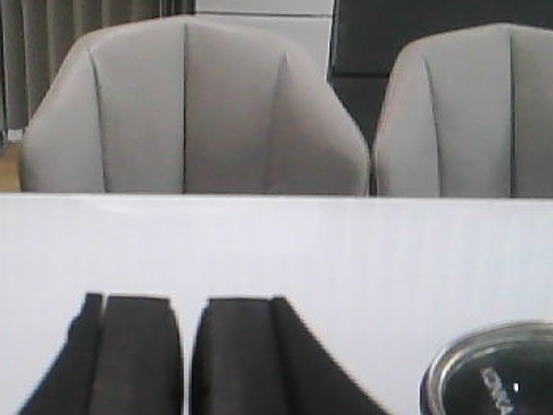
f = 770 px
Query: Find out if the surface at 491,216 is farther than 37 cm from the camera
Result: yes
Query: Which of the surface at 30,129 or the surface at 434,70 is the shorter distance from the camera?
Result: the surface at 30,129
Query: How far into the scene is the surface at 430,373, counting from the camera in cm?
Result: approximately 38.1 cm
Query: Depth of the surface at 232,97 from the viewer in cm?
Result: approximately 115.5 cm
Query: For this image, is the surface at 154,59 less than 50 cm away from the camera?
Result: no
